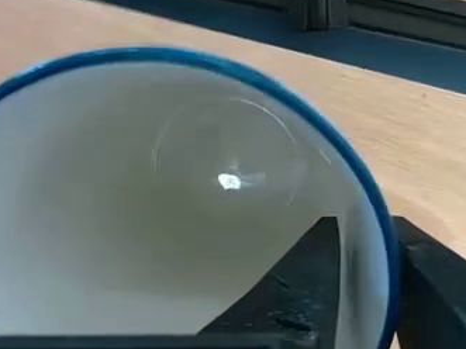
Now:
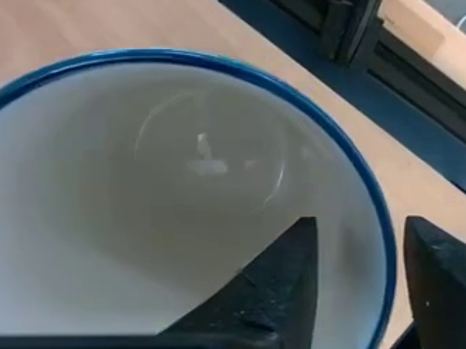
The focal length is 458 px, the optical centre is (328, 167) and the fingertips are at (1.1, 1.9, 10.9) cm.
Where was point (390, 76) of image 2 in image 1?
[376, 20]
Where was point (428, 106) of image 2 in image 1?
[429, 33]
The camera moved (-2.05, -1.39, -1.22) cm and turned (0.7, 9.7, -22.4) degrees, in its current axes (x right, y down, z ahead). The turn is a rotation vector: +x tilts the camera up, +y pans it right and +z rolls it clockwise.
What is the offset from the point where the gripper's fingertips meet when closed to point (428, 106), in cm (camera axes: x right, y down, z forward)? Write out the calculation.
Match in image 1: (429, 33)
Lens distortion: small
Corrected for the turn = (429, 33) rotated by (-0.7, -9.7, 22.4) degrees = (392, 75)
Disparity in x = 392 - 428 = -36 px
Pixels from centre = 392 - 328 = 64 px
Depth = (focal length * move right - pixels from centre * move ahead) / disparity = (458 * (-2.05) - 64 * (-1.22)) / (-36) = (-938.9 - (-78.08)) / (-36) = -860.82 / (-36) = 23.9 cm
Right of the camera = (x - centre x) * depth / focal length = (428 - 328) * 23.9 / 458 = 5.2 cm
Down from the camera = (y - centre y) * depth / focal length = (106 - 167) * 23.9 / 458 = -3.2 cm
From the fingertips = (right, down, depth) - fingertips = (5.2, -3.2, 23.9) - (1.1, 1.9, 10.9) = (4.1, -5.1, 13.0) cm
Would closing now pinch that exact spot? no
